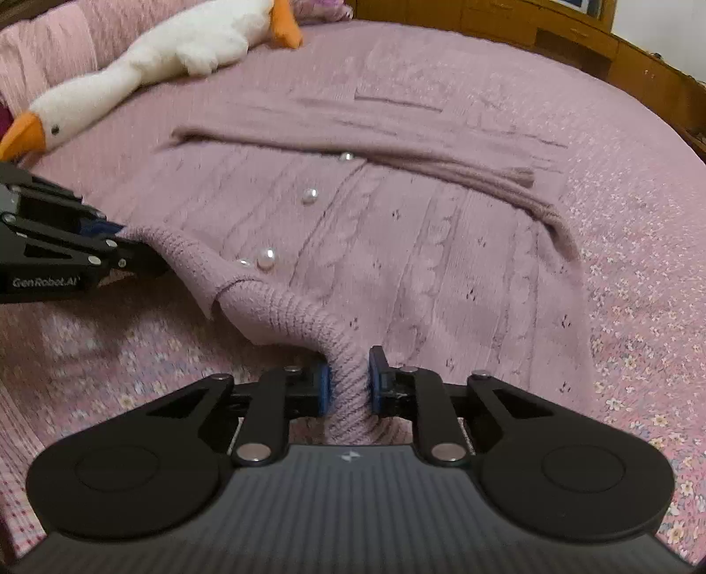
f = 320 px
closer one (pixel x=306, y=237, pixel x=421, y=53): Pixel x=306, y=237.
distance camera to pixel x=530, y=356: 18.7 cm.
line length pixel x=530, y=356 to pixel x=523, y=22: 245.9 cm.
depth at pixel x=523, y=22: 152.1 cm.
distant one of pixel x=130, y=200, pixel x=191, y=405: Pixel x=130, y=200.
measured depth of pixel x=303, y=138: 34.3 cm.
